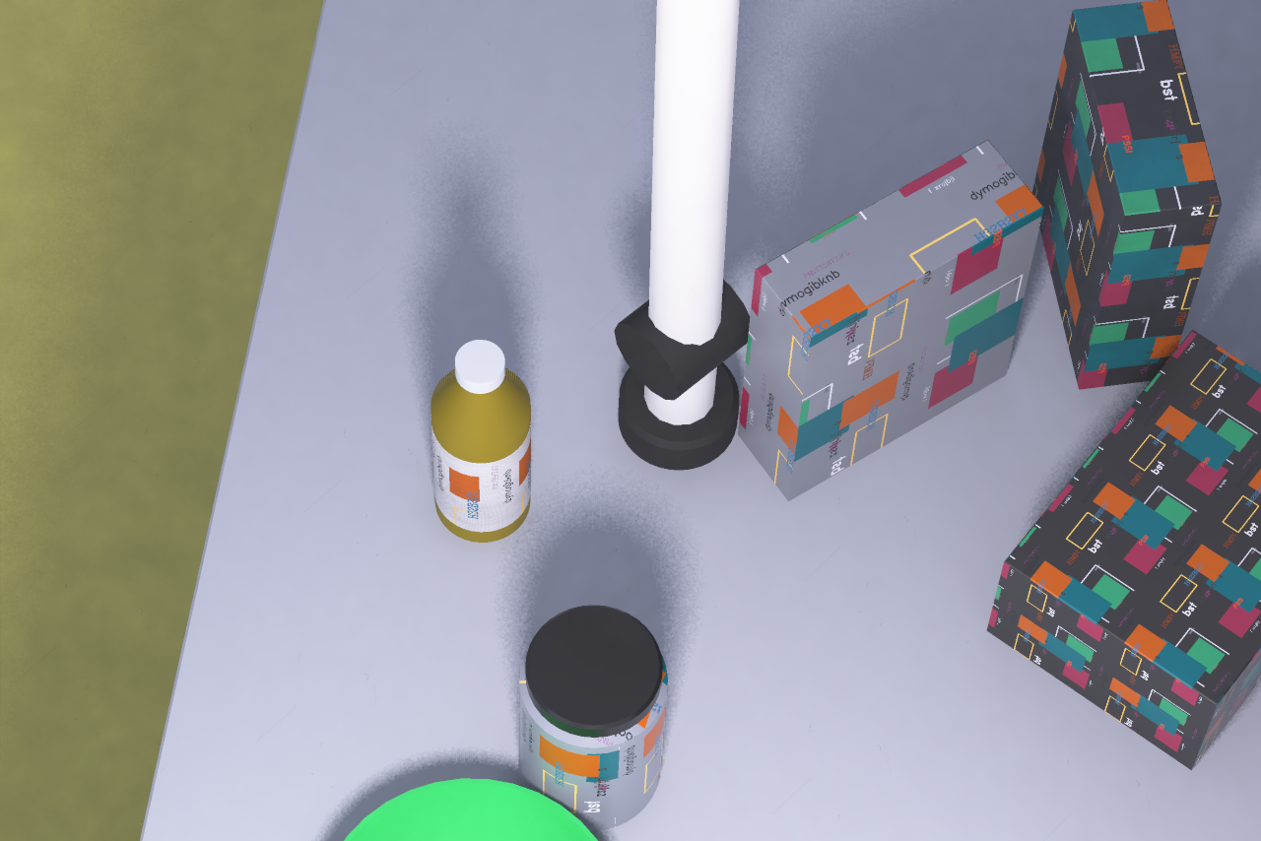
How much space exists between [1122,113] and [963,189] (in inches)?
4.39

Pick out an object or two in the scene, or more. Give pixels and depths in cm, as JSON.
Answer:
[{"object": "jar", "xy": [593, 714], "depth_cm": 217.2}]

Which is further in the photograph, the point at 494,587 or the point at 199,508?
the point at 199,508

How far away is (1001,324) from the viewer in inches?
93.98

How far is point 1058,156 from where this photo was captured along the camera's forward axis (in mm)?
2432

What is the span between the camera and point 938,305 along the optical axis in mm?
2303

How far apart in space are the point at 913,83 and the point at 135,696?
2.938ft

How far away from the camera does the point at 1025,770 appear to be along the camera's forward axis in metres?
2.327

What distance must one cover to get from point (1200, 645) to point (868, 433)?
0.879 ft

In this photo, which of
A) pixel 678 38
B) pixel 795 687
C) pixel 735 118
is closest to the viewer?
pixel 678 38

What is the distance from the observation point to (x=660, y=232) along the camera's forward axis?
221.3 centimetres

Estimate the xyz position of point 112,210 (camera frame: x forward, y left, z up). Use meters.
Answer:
(3.282, 0.452, 0.184)

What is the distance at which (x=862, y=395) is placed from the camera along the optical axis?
2345 mm

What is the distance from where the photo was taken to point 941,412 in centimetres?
244.5

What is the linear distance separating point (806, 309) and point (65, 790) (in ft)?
3.363

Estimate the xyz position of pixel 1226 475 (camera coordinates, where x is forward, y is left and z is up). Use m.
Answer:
(2.319, -0.367, -0.034)

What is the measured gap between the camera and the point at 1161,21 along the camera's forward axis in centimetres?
233.7

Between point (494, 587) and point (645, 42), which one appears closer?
point (494, 587)
